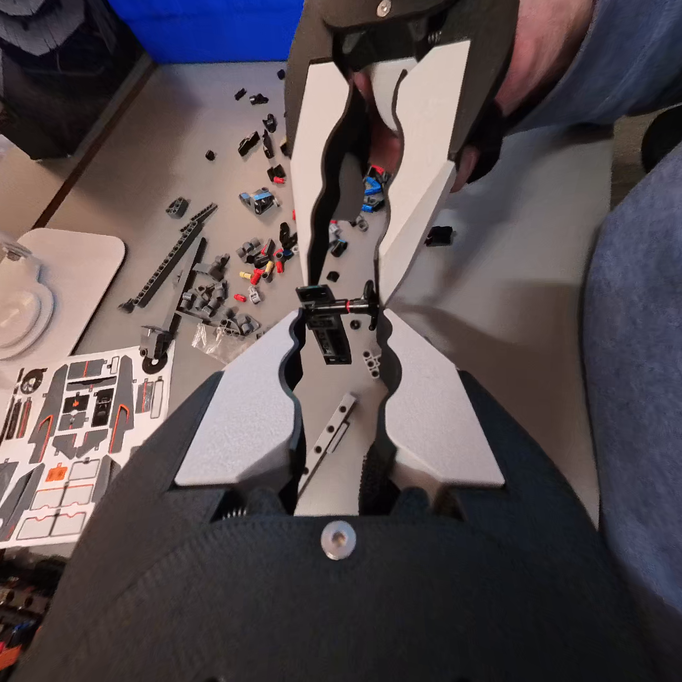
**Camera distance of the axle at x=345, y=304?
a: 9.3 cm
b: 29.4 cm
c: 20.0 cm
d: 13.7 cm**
d

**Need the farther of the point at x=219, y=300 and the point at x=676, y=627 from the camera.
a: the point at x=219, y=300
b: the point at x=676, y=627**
a

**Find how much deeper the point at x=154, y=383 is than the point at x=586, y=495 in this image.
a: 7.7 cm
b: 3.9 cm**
a

